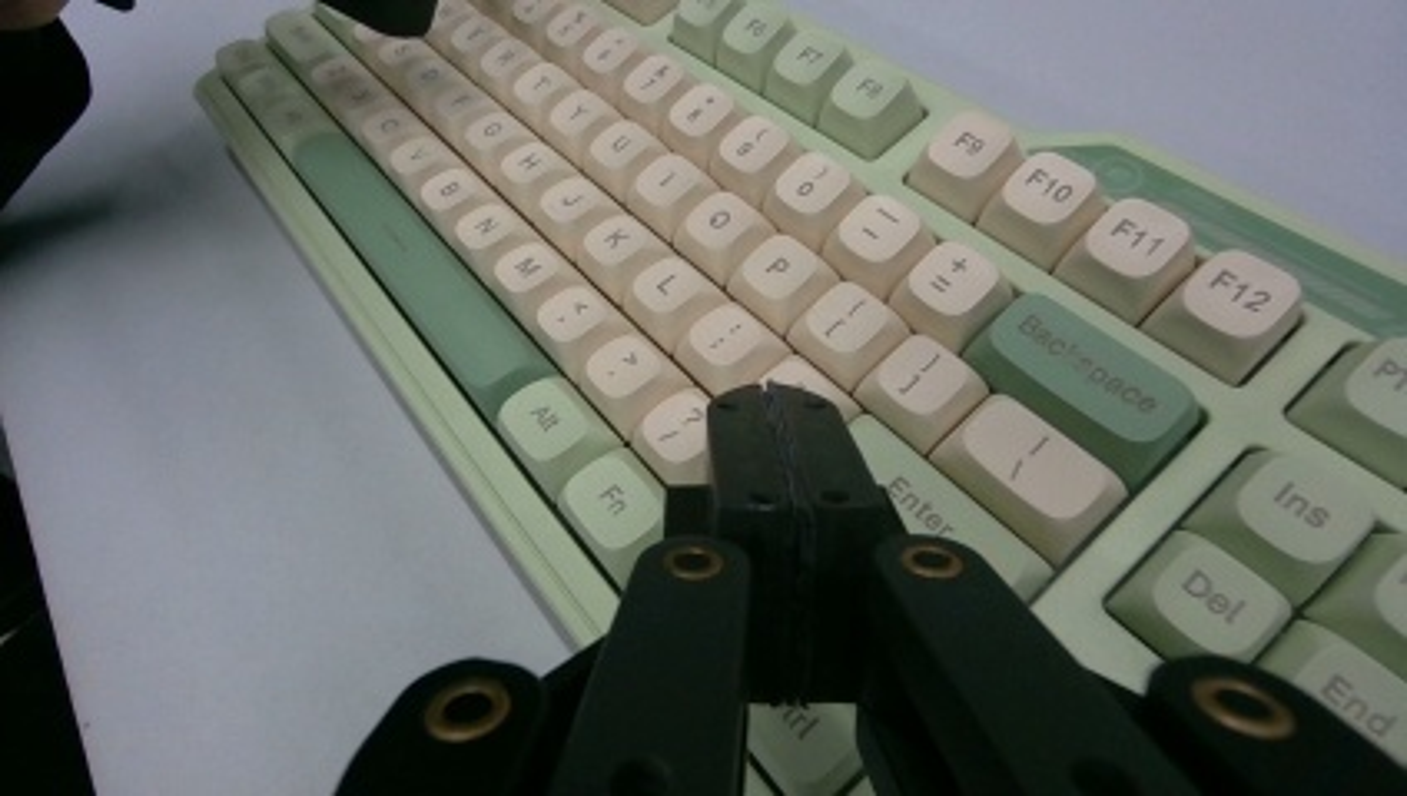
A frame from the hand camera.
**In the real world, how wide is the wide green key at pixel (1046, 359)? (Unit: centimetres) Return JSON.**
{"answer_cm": 1.7}

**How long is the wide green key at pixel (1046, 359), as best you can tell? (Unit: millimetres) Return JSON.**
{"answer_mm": 35}

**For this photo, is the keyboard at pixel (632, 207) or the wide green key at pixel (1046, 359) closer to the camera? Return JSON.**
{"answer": "wide green key"}

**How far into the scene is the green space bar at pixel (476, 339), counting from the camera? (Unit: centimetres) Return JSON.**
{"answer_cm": 15.6}

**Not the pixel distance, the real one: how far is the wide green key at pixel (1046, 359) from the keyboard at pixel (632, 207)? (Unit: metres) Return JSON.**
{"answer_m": 0.098}

